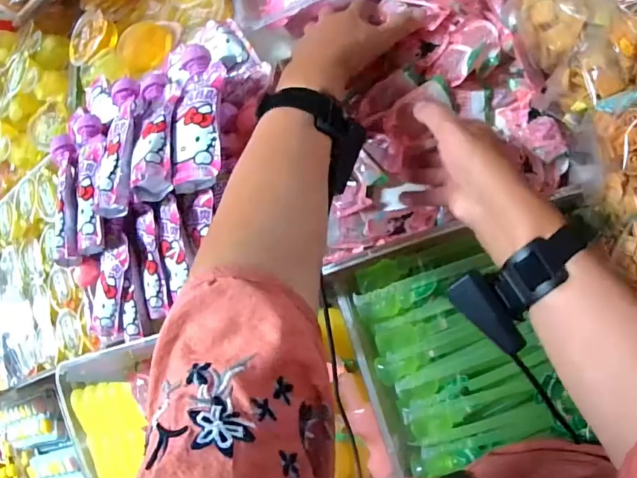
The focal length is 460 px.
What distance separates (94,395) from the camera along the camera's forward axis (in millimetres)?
681

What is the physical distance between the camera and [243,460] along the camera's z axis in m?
0.19

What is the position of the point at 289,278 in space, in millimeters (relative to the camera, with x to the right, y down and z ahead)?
(-18, 24, 286)

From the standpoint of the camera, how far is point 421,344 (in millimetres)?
501

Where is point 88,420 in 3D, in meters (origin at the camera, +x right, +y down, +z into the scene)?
(-0.424, 0.289, 0.686)

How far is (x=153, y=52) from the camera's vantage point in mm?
588

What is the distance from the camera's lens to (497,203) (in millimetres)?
307

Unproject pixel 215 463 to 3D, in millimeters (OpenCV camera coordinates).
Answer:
(-51, 96, 184)

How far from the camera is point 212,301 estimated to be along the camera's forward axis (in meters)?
0.25

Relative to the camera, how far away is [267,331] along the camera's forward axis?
0.24 m

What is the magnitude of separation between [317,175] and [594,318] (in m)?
0.22

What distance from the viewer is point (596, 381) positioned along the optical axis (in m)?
0.25

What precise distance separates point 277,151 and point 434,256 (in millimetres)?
272

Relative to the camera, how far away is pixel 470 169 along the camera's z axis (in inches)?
12.72

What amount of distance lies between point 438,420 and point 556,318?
0.27 m
